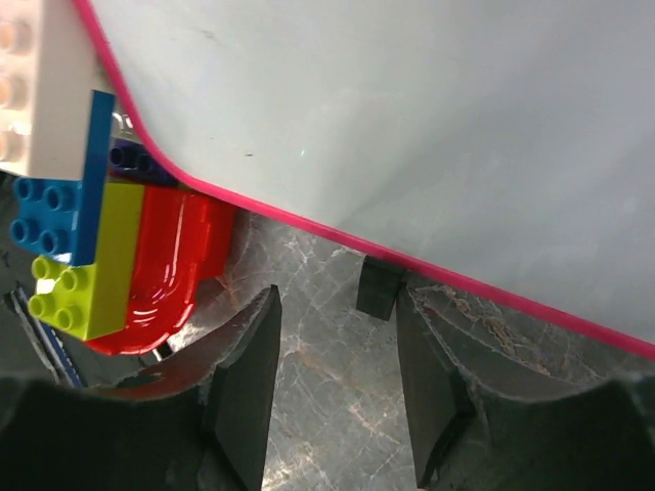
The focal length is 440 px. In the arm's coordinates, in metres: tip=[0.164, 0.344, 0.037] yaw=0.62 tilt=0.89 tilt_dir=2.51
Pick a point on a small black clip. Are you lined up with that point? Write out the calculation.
Small black clip: at (381, 287)
Going straight down, the gripper lands at: (353, 290)
Gap right in the picture: about 0.011 m
Gap up in the picture: about 0.002 m
Picture right, in the arm's axes = (cos(yaw), sin(yaw)) = (cos(0.62), sin(0.62)) = (0.814, 0.581)
Picture up, in the arm's axes = (-sin(yaw), cos(yaw)) = (-0.581, 0.814)
Move = gap right * picture right + gap up * picture up = 0.011 * (0.814, 0.581) + 0.002 * (-0.581, 0.814) = (0.008, 0.008) m
New position = tip + move = (0.164, 0.344) + (0.008, 0.008) = (0.172, 0.352) m
Length of the move = sqrt(0.008^2 + 0.008^2) = 0.011 m
Lined up (within 0.02 m)? 0.011 < 0.02, so yes
